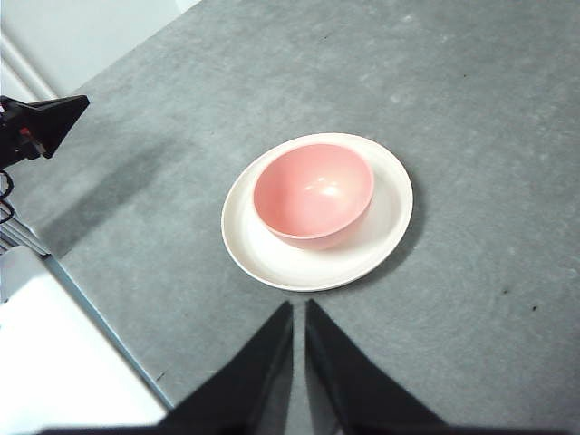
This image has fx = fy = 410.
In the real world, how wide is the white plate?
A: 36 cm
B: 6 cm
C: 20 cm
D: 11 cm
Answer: C
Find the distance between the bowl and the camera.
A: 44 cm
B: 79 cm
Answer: A
